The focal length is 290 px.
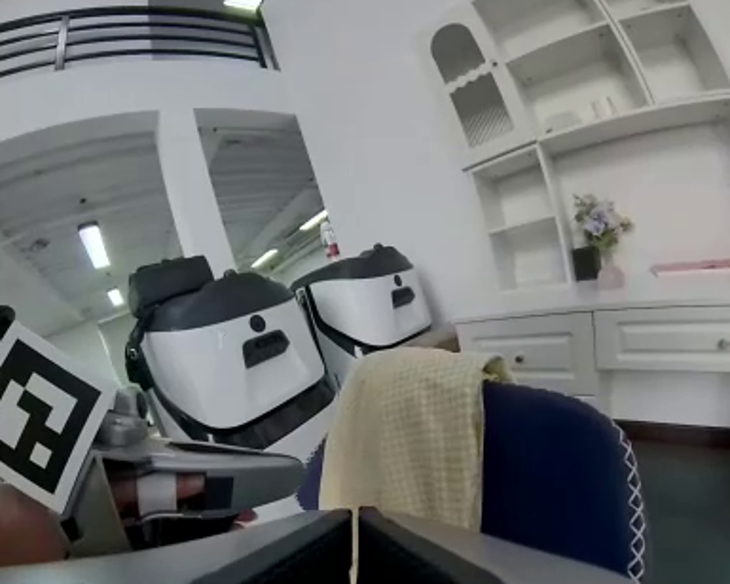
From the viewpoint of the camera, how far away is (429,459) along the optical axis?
173 millimetres

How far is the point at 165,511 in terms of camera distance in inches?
3.96

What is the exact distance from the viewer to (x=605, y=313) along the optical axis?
21.34 inches

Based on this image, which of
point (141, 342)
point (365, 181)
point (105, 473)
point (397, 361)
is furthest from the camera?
point (365, 181)

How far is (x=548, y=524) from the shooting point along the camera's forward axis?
0.377 ft

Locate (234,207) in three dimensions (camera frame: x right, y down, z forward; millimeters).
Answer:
(-1657, -1143, 3580)

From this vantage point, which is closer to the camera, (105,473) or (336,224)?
(105,473)

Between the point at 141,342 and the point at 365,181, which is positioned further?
the point at 365,181

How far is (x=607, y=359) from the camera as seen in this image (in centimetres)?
53.9

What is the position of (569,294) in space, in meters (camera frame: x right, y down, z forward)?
(0.581, -0.018, 0.734)

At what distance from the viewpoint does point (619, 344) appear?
1.709 feet

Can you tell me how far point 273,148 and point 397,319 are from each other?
7.793 feet

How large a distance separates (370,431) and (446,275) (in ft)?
4.213

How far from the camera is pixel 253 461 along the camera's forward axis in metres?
0.140

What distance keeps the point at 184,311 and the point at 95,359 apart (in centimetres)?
477.2

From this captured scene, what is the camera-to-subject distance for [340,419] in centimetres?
30.4

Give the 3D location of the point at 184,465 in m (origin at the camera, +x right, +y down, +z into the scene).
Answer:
(-0.094, 0.084, 0.113)

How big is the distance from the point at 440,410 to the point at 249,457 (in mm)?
132

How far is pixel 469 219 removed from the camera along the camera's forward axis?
129.3 cm

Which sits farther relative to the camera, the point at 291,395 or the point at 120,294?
the point at 120,294

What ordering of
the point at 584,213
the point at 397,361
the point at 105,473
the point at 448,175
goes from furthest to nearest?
1. the point at 448,175
2. the point at 584,213
3. the point at 397,361
4. the point at 105,473

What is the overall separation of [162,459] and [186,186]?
1745 mm

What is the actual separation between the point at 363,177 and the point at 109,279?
4.231 m
